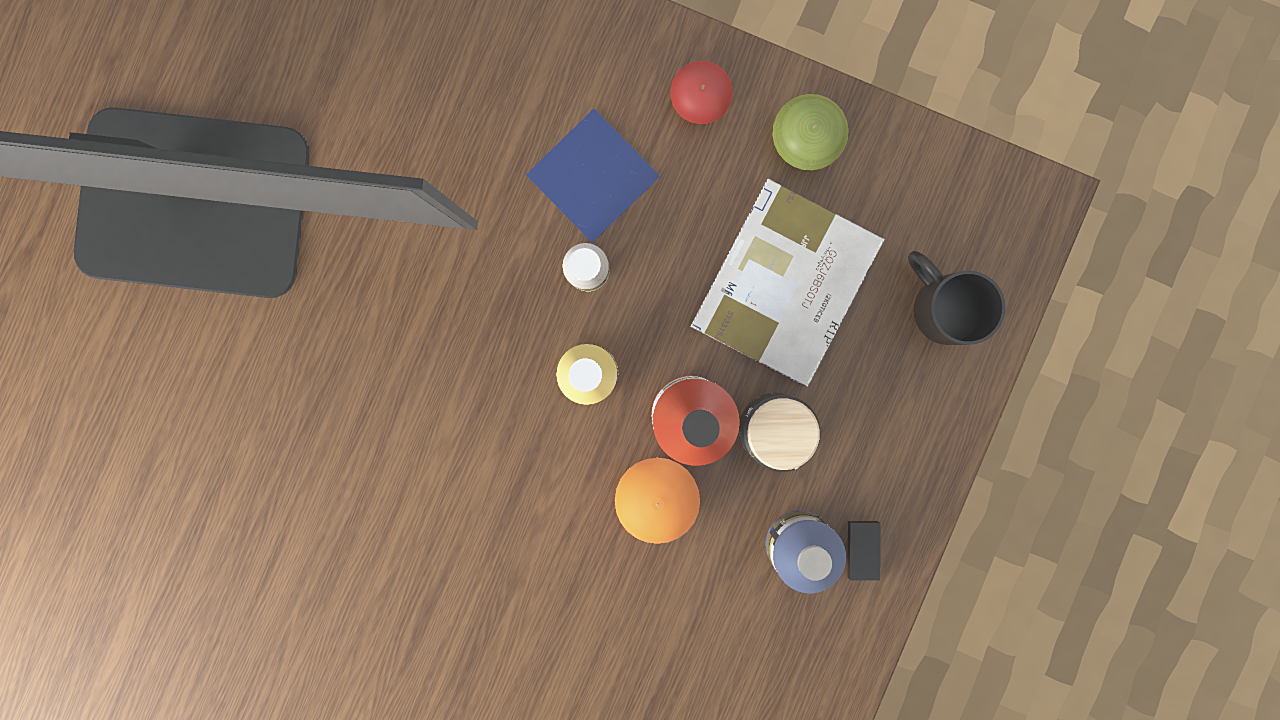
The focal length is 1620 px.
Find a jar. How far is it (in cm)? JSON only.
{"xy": [779, 431], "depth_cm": 150.1}
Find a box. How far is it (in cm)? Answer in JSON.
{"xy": [787, 282], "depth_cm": 158.0}
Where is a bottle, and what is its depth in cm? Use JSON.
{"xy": [586, 267], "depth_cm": 150.7}
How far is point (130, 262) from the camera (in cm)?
159.7
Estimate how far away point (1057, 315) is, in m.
2.332
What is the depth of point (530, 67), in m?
1.606
